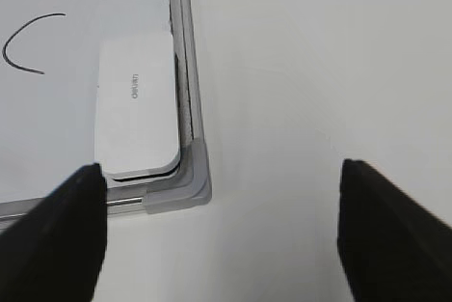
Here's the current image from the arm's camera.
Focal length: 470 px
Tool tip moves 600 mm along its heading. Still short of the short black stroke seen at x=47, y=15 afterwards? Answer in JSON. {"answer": false}
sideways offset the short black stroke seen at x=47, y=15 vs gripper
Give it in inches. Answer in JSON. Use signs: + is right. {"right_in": -6}
